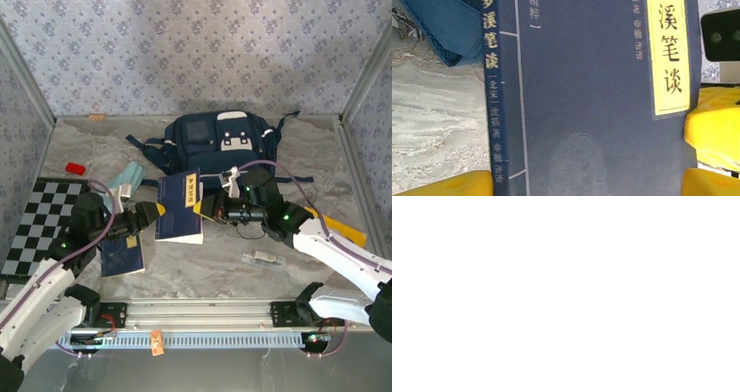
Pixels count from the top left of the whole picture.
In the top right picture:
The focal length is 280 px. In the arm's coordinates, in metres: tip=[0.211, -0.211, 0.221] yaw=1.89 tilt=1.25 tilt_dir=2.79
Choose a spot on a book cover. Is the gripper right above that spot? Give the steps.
Book cover: pixel (586, 89)
Going straight down, the gripper lands at: (540, 185)
Error right in the image ≈ 0.011 m
Error up in the image ≈ 0.040 m
Image right, in the arm's axes = (cos(yaw), sin(yaw)) = (cos(1.89), sin(1.89)) = (-0.314, 0.949)
Image up, in the arm's axes = (-sin(yaw), cos(yaw)) = (-0.949, -0.314)
Move = error right × image right + error up × image up = 0.011 × (-0.314, 0.949) + 0.040 × (-0.949, -0.314) = (-0.041, -0.002) m
Target = tip + move = (0.211, -0.211) + (-0.041, -0.002) = (0.170, -0.213) m
Distance to move = √((-0.041)² + (-0.002)²) = 0.041 m
Lined up (within 0.02 m)? 0.041 ≥ 0.02, so no
